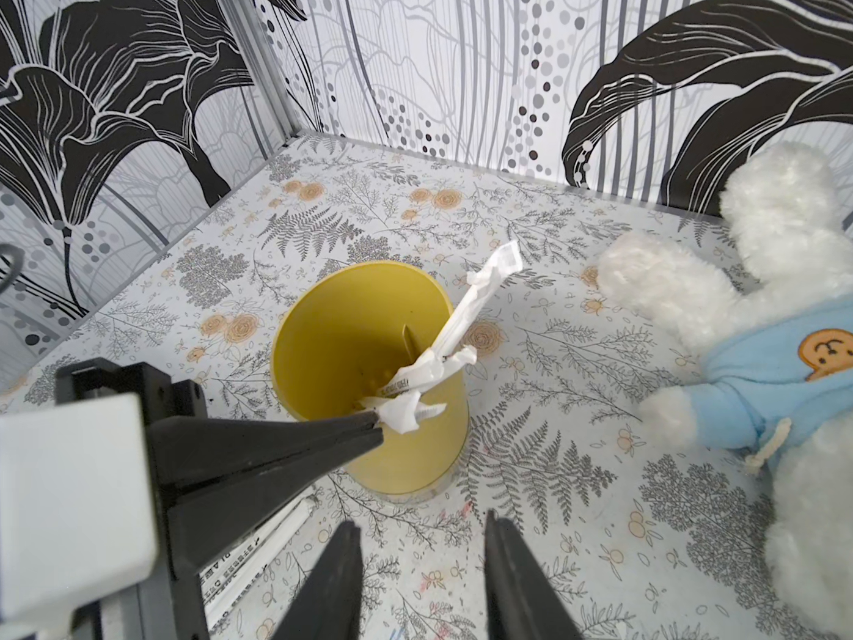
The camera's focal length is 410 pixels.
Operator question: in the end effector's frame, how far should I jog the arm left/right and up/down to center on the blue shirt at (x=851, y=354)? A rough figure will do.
right: 26 cm, down: 5 cm
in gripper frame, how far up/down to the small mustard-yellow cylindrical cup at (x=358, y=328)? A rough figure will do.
down: 7 cm
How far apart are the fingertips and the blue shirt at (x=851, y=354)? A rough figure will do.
31 cm
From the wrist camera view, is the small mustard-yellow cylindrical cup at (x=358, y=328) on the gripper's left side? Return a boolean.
true
